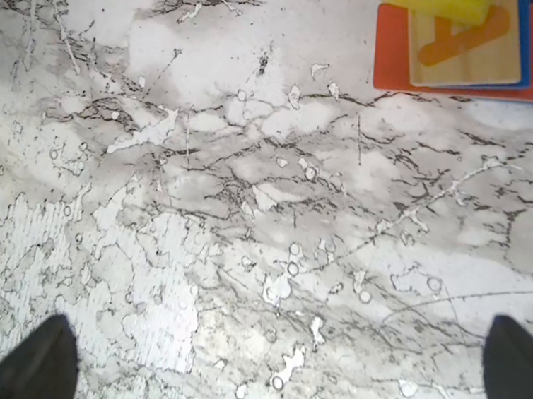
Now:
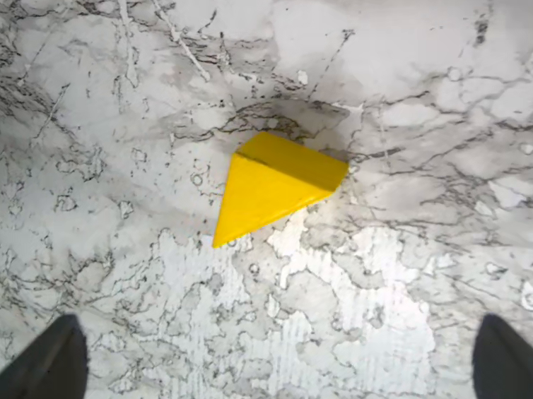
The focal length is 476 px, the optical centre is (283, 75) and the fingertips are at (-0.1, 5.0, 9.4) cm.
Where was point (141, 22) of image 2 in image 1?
[42, 21]
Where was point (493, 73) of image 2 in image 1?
[267, 99]
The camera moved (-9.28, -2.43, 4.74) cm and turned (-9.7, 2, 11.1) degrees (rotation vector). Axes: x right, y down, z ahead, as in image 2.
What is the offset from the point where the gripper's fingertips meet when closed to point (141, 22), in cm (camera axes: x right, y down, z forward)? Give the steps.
In image 1: (42, 21)
Lens distortion: small
Corrected for the turn = (42, 21) rotated by (9.7, -2, -11.1) degrees = (0, -12)
Disparity in x = 0 − 141 = -141 px
Pixels from centre = 0 − 283 = -283 px
Depth = (focal length × move right − pixels from centre × move ahead) / disparity = (476 × (-9.28) − (-283) × 4.74) / (-141) = (-4417.28 − (-1341.42)) / (-141) = -3075.86 / (-141) = 21.8 cm
Right of the camera = (x − centre x) × depth / focal length = (141 − 283) × 21.8 / 476 = -6.5 cm
Down from the camera = (y − centre y) × depth / focal length = (22 − 75) × 21.8 / 476 = -2.4 cm
From the fingertips = (right, down, depth) − fingertips = (-6.5, -2.4, 21.8) − (-0.1, 5.0, 9.4) = (-6.4, -7.4, 12.4) cm
Between the fingers? no
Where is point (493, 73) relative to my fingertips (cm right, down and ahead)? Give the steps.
In image 1: (267, 99)
Lens distortion: small
Corrected for the turn = (267, 99) rotated by (9.7, -2, -11.1) degrees = (247, 23)
Disparity in x = 247 − 493 = -246 px
Pixels from centre = 247 − 283 = -36 px
Depth = (focal length × move right − pixels from centre × move ahead) / disparity = (476 × (-9.28) − (-36) × 4.74) / (-246) = (-4417.28 − (-170.64)) / (-246) = -4246.64 / (-246) = 17.3 cm
Right of the camera = (x − centre x) × depth / focal length = (493 − 283) × 17.3 / 476 = 7.6 cm
Down from the camera = (y − centre y) × depth / focal length = (73 − 75) × 17.3 / 476 = -0.1 cm
From the fingertips = (right, down, depth) − fingertips = (7.6, -0.1, 17.3) − (-0.1, 5.0, 9.4) = (7.7, -5.1, 7.9) cm
Between the fingers? no
